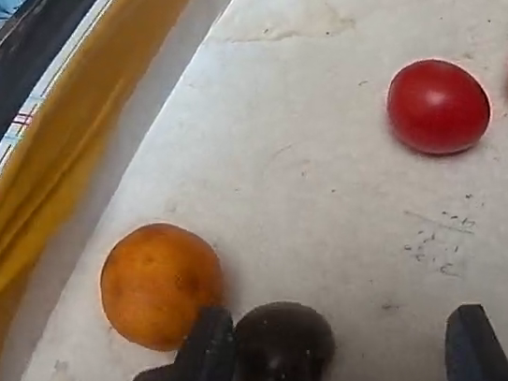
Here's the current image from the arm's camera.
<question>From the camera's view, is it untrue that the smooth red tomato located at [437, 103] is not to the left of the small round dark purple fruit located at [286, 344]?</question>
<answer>No.</answer>
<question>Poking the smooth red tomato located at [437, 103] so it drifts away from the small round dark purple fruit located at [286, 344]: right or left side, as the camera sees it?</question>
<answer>Left.</answer>
